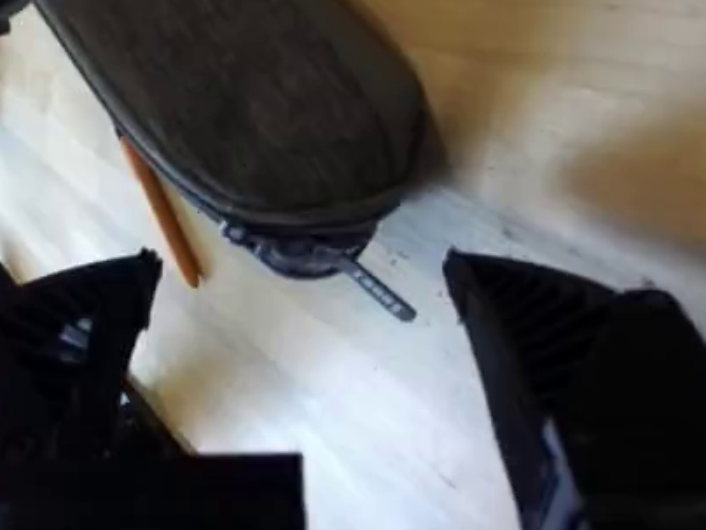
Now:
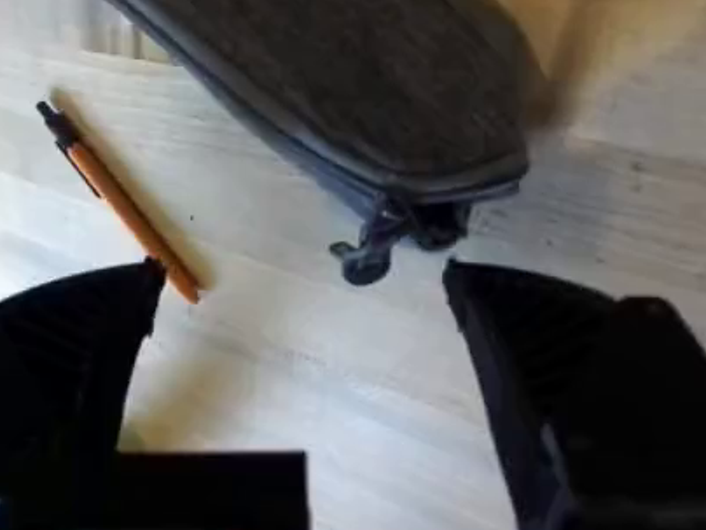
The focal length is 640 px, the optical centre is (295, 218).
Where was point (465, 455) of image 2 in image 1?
[377, 484]
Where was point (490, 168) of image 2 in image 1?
[322, 211]
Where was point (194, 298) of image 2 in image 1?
[195, 283]
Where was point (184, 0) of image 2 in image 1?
[90, 34]
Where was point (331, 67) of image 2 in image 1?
[192, 102]
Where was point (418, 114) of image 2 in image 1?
[260, 152]
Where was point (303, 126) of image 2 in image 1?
[154, 150]
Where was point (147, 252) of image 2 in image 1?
[160, 239]
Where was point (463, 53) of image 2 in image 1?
[329, 100]
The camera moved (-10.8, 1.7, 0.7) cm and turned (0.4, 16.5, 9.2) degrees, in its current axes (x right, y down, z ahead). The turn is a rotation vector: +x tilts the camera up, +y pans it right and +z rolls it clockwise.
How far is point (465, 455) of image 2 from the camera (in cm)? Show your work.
Match in image 1: (377, 484)
Lens distortion: small
Corrected for the turn = (377, 484) rotated by (-0.4, -16.5, -9.2) degrees = (234, 486)
Shift in x = 234 - 465 = -231 px
Pixels from centre = 234 - 295 = -61 px
Depth = (focal length * move right - pixels from centre * move ahead) / shift = (640 * (-10.8) - (-61) * 0.7) / (-231) = (-6912 - (-42.7)) / (-231) = -6869.3 / (-231) = 29.7 cm
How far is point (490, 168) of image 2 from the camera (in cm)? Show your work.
Match in image 1: (322, 211)
Lens distortion: small
Corrected for the turn = (322, 211) rotated by (-0.4, -16.5, -9.2) degrees = (134, 226)
Shift in x = 134 - 490 = -356 px
Pixels from centre = 134 - 295 = -161 px
Depth = (focal length * move right - pixels from centre * move ahead) / shift = (640 * (-10.8) - (-161) * 0.7) / (-356) = (-6912 - (-112.7)) / (-356) = -6799.3 / (-356) = 19.1 cm
